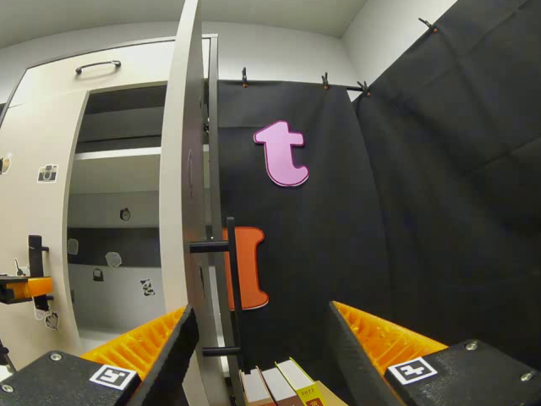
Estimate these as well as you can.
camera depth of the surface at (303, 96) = 108.5 centimetres
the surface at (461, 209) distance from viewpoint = 66.7 centimetres
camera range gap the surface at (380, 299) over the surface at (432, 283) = 15.6 centimetres
